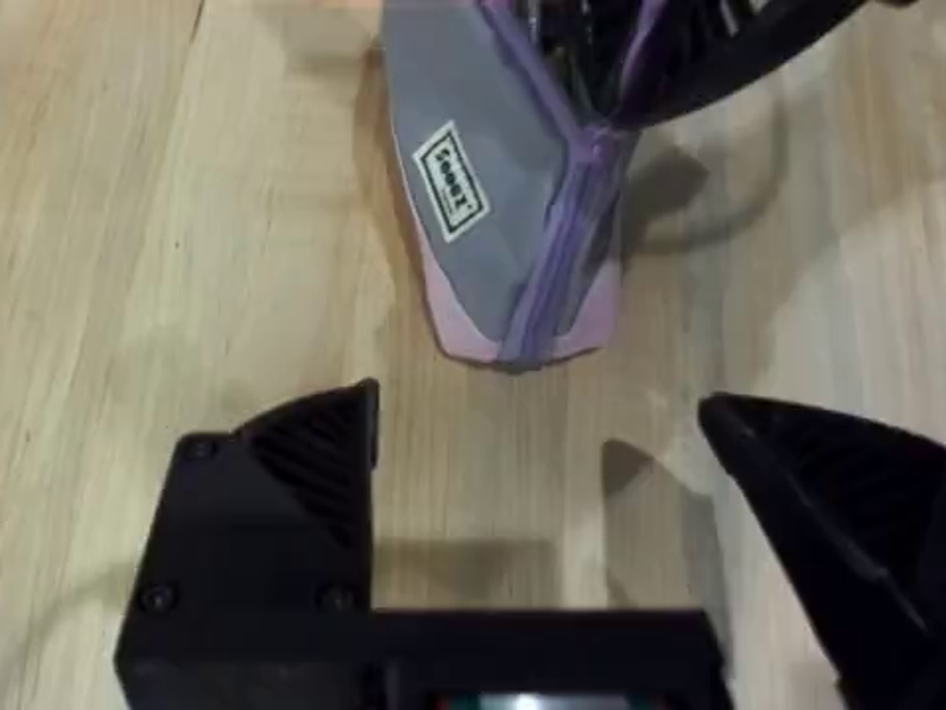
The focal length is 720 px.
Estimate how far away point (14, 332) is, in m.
0.29
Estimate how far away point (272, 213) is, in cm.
31.0
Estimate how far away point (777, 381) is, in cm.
29.6
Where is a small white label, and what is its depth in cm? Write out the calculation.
Pixel: (458, 198)
Edge pixels: (428, 191), (472, 172)
Size in pixels = √((472 - 428)² + (191 - 172)²) = 48 px
Real size ≈ 1.8 cm
Depth = focal length × real size / size in pixels = 720 × 1.8 / 48 = 27.0 cm
